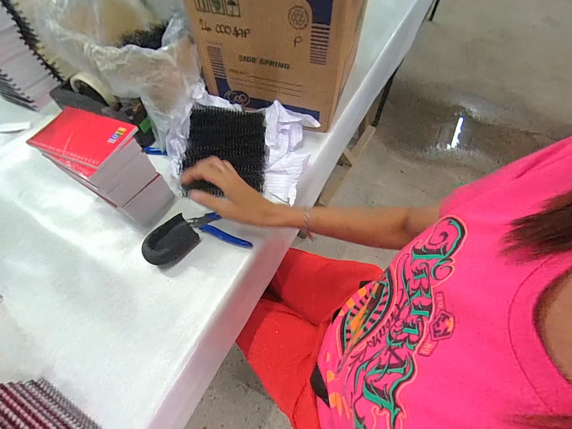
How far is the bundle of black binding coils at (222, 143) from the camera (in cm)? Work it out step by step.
Edge pixels: (220, 107), (220, 196)
True size ≈ 17.8 cm
Size in pixels = 196 - 107 = 89 px
Focal length ≈ 270 px
Depth = focal length · true size / size in pixels = 270 · 17.8 / 89 = 54.0 cm
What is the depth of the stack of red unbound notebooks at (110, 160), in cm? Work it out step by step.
Edge pixels: (53, 118), (172, 204)
True size ≈ 24.2 cm
Size in pixels = √((172 - 53)² + (204 - 118)²) = 147 px
Depth = focal length · true size / size in pixels = 270 · 24.2 / 147 = 44.4 cm
